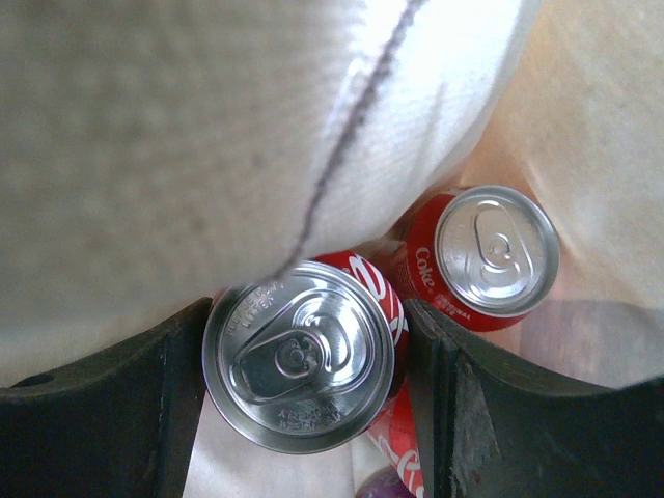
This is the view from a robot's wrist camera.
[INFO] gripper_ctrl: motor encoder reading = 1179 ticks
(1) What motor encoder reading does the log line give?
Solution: The log line gives a motor encoder reading of 1179 ticks.
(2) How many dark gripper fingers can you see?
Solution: Two fingers.
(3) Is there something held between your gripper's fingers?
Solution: Yes, there is.
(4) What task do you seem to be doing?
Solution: You seem to be picking up a soda can from inside a cloth bag or putting it in there.
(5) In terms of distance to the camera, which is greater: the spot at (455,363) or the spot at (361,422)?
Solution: the spot at (361,422)
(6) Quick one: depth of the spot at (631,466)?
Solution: approximately 0.041 meters
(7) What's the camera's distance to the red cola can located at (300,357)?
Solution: approximately 0.114 meters
